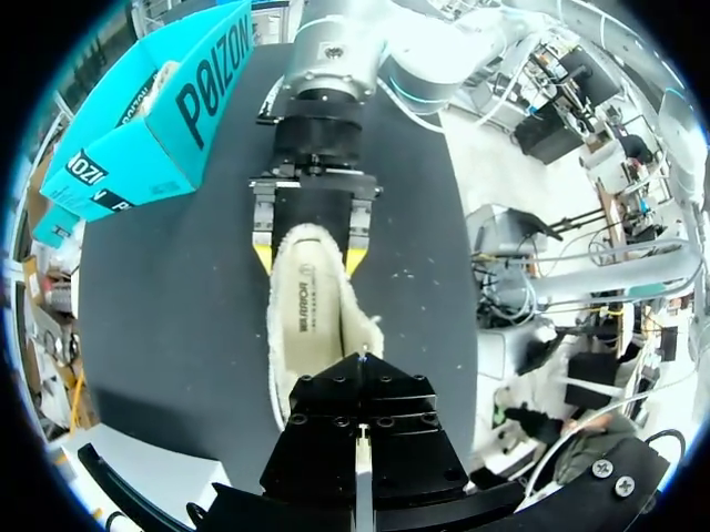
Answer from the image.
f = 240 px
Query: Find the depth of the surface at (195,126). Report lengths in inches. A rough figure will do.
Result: I'd estimate 8 inches.
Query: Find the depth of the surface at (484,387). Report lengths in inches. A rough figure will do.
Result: I'd estimate 45 inches.
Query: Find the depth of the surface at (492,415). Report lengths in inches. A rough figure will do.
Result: I'd estimate 44 inches.
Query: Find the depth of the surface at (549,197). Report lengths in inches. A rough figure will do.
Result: I'd estimate 64 inches.
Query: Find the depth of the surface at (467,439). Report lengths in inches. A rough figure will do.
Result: I'd estimate 11 inches.
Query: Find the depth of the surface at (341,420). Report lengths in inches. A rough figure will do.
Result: I'd estimate 3 inches.
